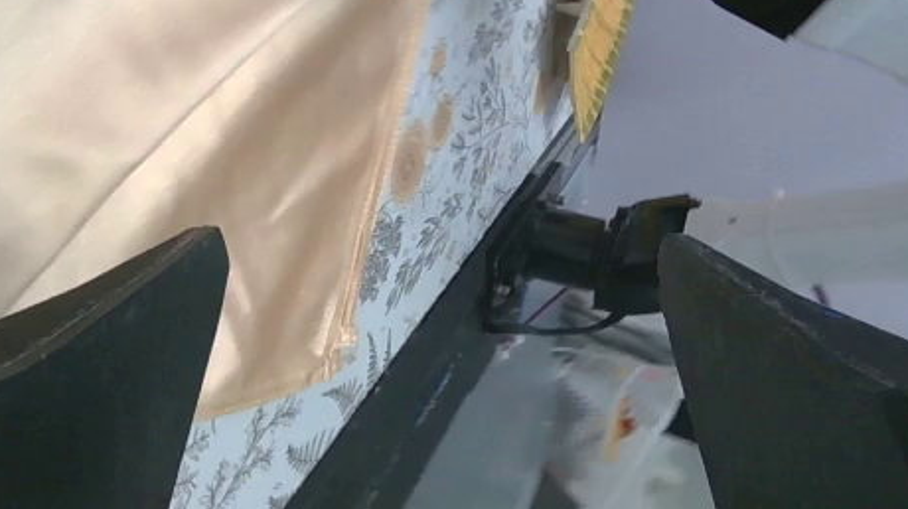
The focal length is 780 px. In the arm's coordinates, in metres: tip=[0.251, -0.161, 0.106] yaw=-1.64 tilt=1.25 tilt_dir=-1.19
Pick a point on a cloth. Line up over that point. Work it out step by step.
Cloth: at (178, 42)
Spot straight below the gripper: (78, 171)
Error right in the picture: about 0.037 m
Error up in the picture: about 0.020 m
Picture right, in the arm's axes = (cos(yaw), sin(yaw)) = (cos(-1.64), sin(-1.64)) = (-0.069, -0.998)
Picture up, in the arm's axes = (-sin(yaw), cos(yaw)) = (0.998, -0.069)
Move = error right * picture right + error up * picture up = 0.037 * (-0.069, -0.998) + 0.020 * (0.998, -0.069) = (0.017, -0.038) m
Target = tip + move = (0.251, -0.161) + (0.017, -0.038) = (0.268, -0.199) m
Distance to move = sqrt(0.017^2 + (-0.038)^2) = 0.042 m
Already lined up (within 0.02 m)? 0.042 >= 0.02, so no
